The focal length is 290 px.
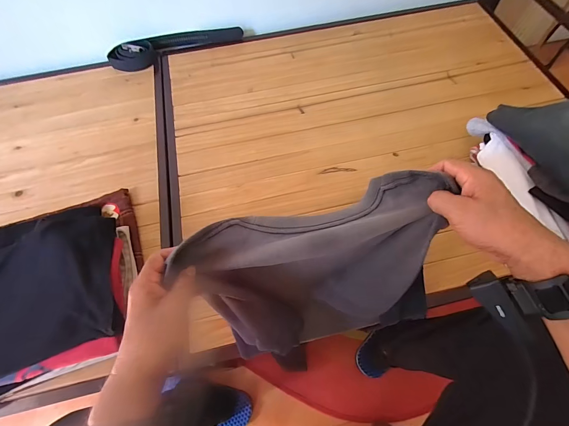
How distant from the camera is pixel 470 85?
70.9cm

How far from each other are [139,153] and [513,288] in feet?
2.307

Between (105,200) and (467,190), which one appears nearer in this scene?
(467,190)

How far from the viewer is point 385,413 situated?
72.5 centimetres

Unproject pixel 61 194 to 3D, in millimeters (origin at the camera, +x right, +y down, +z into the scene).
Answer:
(-454, -38, 601)

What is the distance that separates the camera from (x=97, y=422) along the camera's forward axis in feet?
0.850

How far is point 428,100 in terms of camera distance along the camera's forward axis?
2.294ft

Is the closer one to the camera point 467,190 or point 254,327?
point 467,190

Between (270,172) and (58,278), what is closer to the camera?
(58,278)

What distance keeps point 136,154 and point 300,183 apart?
0.377 m

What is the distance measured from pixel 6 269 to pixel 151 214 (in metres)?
0.228

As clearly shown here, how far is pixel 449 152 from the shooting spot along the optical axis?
24.20 inches

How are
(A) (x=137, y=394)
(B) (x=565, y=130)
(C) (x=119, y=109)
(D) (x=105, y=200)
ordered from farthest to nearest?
1. (C) (x=119, y=109)
2. (D) (x=105, y=200)
3. (B) (x=565, y=130)
4. (A) (x=137, y=394)

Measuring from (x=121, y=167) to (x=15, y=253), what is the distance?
0.829 ft

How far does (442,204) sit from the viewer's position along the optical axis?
321mm

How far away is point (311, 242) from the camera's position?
0.361 m

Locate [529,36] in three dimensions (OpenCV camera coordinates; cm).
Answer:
(96.1, -69.3, 115.5)

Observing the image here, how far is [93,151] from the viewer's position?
0.664m

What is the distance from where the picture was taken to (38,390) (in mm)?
460

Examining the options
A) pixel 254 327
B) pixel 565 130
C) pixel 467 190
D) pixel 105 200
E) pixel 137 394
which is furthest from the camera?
pixel 105 200

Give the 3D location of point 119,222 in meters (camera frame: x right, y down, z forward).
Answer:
(-0.316, 0.019, 0.566)

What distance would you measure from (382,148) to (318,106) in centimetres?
18.8

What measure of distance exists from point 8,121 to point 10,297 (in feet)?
1.758
